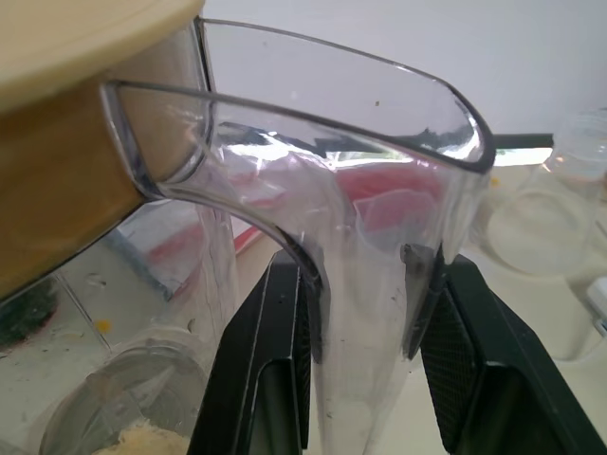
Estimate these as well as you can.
depth reading for the surface at (461, 408): 6.3 cm
the surface at (564, 285) depth estimate: 37.6 cm
line length the surface at (16, 70) to the surface at (474, 279): 9.5 cm
